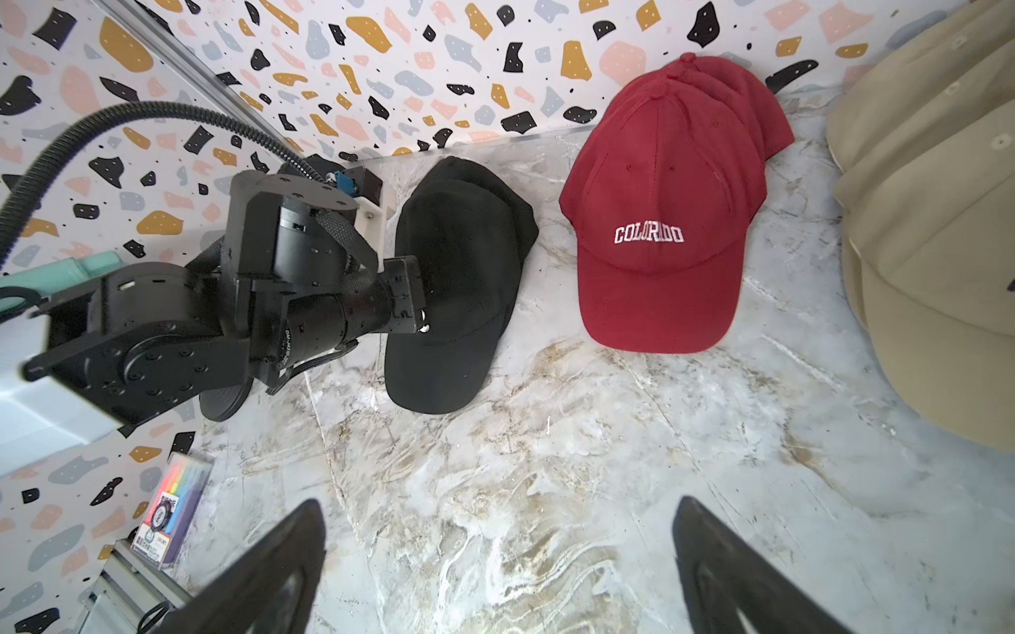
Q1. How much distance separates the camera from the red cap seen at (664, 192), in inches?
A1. around 13.3 inches

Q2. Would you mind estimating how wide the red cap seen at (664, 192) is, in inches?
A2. around 7.4 inches

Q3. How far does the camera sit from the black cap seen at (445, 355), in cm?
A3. around 44.6 centimeters

